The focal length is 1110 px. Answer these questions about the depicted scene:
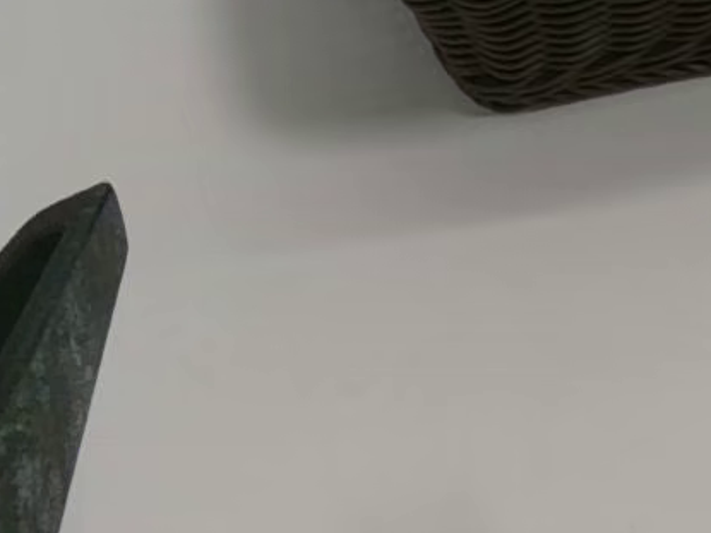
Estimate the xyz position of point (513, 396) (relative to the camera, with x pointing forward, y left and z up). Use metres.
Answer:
(0.307, -0.045, -0.036)

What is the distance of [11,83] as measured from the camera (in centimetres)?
45.3

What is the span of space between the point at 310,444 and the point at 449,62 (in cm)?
13.7

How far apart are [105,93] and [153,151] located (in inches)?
1.78

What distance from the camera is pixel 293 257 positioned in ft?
1.178

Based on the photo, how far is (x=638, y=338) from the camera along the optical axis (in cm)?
31.1

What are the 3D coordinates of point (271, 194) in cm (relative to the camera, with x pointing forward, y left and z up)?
(38.1, 2.8, 2.4)

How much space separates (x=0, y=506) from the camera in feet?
0.289

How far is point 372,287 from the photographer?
345 millimetres

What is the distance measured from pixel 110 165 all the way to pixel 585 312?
0.606 feet

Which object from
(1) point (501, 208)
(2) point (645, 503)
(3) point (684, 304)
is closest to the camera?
(2) point (645, 503)

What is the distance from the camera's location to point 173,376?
1.109ft

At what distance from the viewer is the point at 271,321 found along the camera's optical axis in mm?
344

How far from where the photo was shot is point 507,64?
1.154ft

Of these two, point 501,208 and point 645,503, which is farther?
point 501,208

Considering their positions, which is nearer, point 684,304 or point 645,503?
point 645,503

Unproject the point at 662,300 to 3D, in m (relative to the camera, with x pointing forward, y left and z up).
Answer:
(0.317, -0.090, -0.010)

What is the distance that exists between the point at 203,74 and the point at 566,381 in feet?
0.660

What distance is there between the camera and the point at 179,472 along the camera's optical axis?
31.5 cm

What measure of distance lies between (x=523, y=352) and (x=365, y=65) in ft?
0.481

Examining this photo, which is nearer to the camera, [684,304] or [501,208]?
[684,304]

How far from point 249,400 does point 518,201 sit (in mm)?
106

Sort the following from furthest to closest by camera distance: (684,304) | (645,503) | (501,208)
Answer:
(501,208) → (684,304) → (645,503)
